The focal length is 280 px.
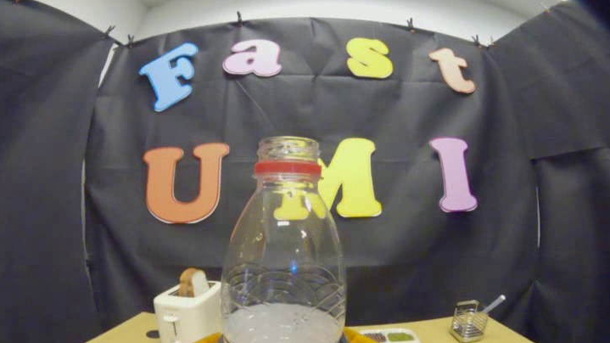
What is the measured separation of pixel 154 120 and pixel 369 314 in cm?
95.9

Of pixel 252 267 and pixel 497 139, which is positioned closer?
pixel 252 267

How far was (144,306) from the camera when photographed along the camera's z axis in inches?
28.29

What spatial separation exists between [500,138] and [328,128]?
0.60 metres

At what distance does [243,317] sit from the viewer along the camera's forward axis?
0.302 ft

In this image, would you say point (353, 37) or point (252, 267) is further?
point (353, 37)

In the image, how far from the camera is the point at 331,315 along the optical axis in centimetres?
9.8

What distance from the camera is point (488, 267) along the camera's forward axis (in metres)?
0.72

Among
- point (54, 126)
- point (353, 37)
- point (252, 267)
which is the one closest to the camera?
point (252, 267)

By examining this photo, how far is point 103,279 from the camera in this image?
69.4cm

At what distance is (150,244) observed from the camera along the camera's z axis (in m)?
0.75

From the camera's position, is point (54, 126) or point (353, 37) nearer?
point (54, 126)

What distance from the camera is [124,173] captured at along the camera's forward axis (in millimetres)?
757

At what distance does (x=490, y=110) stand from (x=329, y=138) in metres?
0.61

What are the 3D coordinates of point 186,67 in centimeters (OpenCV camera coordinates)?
(-37.7, -42.3, 82.0)

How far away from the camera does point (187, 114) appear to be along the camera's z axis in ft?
2.66

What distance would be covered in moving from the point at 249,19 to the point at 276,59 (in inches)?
9.18

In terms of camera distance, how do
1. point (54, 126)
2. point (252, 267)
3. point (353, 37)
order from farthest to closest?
point (353, 37), point (54, 126), point (252, 267)

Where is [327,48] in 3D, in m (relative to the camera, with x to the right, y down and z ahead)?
(0.086, -0.485, 0.862)

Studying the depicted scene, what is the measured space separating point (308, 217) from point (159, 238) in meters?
0.81

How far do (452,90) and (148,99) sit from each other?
3.329 feet

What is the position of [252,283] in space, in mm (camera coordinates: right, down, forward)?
(-20, 49, 97)

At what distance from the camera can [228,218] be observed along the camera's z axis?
0.79 meters
